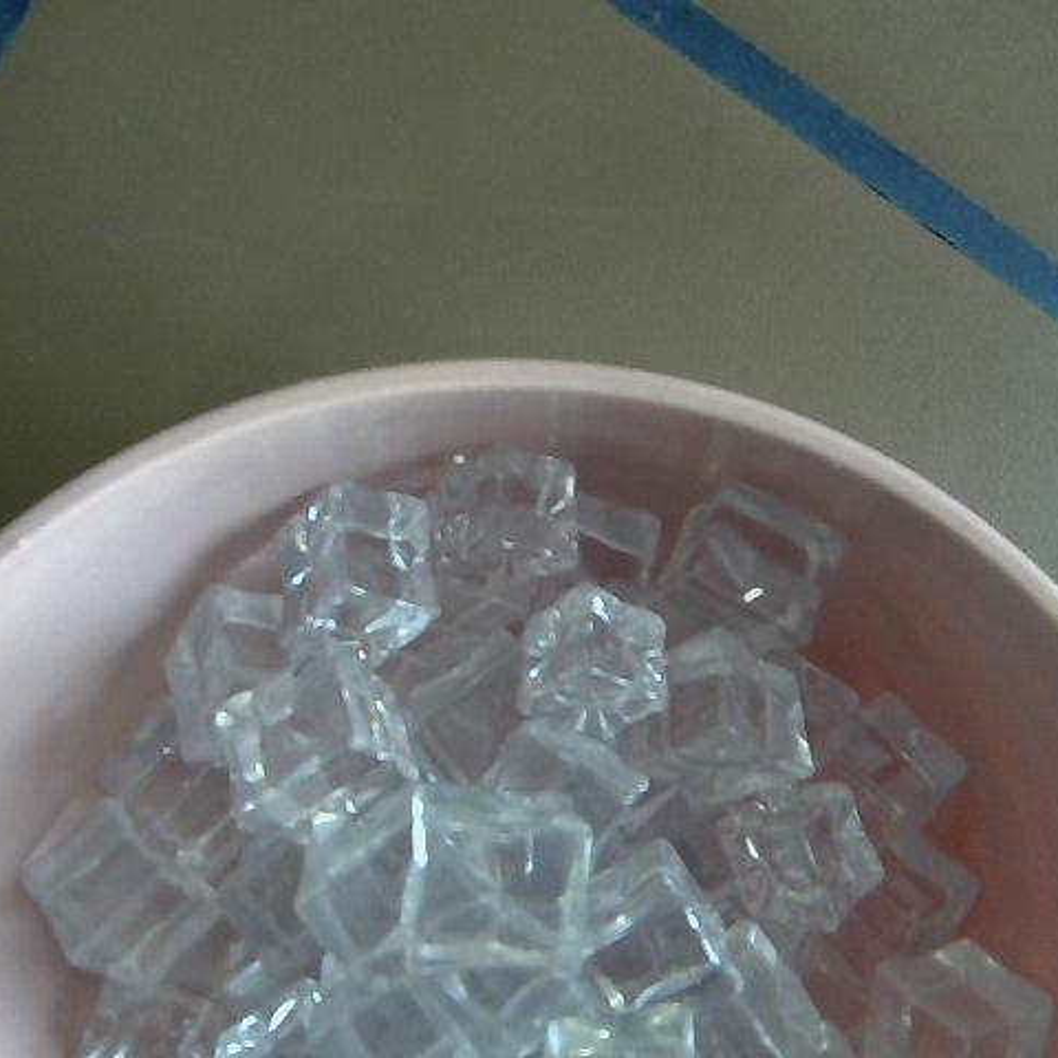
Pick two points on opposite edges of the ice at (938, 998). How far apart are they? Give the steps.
Physical span ≈ 2.8 cm
Edge pixels: (871, 998), (1048, 998)
Span in pixels = 1048 - 871 = 177 px
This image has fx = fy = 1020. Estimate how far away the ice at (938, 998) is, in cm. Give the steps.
Depth = focal length * physical span / span in pixels = 1020 * 2.8 / 177 = 16.1 cm
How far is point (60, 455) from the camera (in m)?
0.22
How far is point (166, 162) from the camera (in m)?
0.22
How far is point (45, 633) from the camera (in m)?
0.15
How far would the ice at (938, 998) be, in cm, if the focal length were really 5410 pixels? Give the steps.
Depth = focal length * physical span / span in pixels = 5410 * 2.8 / 177 = 85.6 cm
